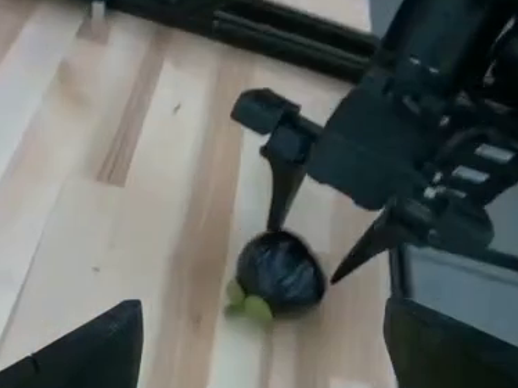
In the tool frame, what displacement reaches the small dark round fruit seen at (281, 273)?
28mm right, 65mm down, 174mm forward
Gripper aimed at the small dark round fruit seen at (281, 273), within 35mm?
no
